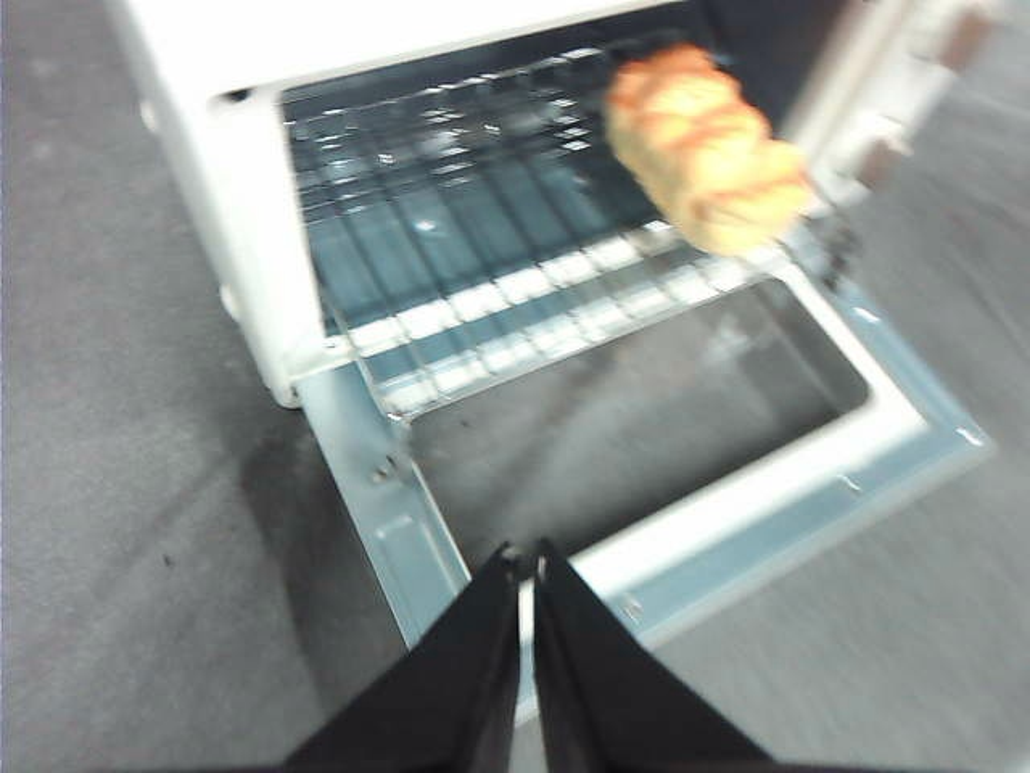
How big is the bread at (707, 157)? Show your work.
Actual size ≈ 11.6 cm
Edge pixels: (626, 64), (776, 235)
Size in the image = √((776 − 626)² + (235 − 64)²) = 227 px
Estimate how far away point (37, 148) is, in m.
0.418
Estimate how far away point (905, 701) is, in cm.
33.3
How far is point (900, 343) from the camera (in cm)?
43.4
